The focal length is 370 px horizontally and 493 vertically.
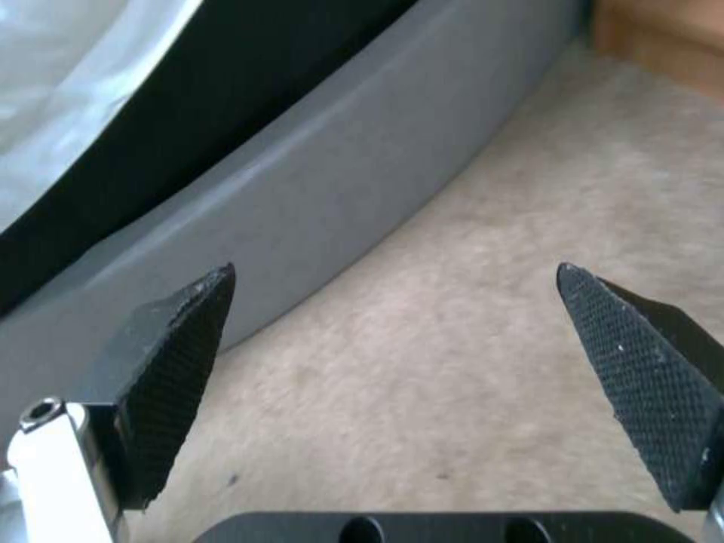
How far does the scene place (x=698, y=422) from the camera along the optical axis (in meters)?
0.071

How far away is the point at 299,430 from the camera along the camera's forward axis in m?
0.436

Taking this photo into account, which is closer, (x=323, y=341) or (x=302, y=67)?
(x=302, y=67)

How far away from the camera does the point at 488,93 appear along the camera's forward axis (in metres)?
0.490

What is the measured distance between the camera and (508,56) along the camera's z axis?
49.3 cm

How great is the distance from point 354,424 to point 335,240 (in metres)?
0.168

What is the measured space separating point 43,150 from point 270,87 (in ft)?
0.615

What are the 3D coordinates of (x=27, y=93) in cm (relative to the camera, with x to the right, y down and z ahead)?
(-23.9, -9.6, 25.8)

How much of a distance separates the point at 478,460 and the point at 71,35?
16.70 inches

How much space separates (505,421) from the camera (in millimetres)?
368

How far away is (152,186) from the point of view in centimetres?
35.2

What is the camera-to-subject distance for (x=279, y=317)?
1.672 feet

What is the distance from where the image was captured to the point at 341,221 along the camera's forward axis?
0.448m

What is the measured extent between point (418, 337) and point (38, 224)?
0.380 metres

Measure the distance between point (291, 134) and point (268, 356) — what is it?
231mm

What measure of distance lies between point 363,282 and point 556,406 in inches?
9.78

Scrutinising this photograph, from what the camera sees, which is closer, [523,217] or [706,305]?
[706,305]

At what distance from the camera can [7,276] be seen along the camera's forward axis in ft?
1.063

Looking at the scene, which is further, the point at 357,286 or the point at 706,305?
the point at 357,286

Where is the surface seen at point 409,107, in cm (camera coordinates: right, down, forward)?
(5.3, -14.2, 42.0)

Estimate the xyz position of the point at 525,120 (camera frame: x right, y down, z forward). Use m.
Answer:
(0.239, -0.168, 0.538)
